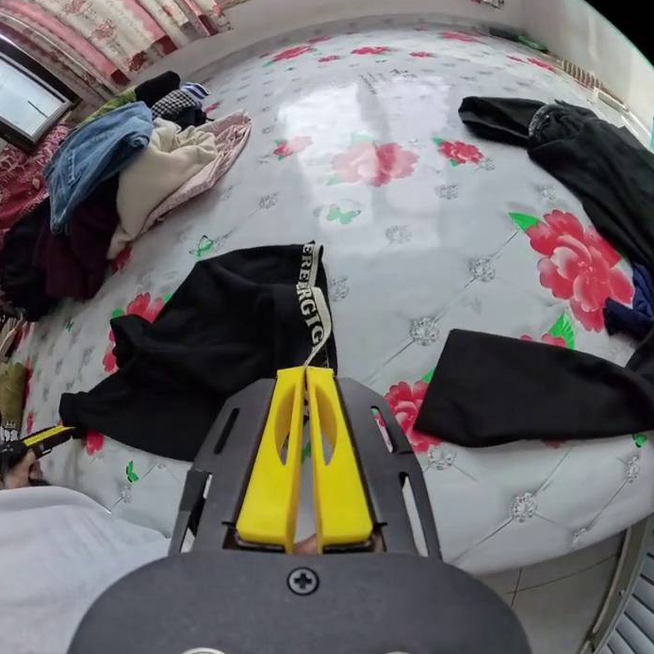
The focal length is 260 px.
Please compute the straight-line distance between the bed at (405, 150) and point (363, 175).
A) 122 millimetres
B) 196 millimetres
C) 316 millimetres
A

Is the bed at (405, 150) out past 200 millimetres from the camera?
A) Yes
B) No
A

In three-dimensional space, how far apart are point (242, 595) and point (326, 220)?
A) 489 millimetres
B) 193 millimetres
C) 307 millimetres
A

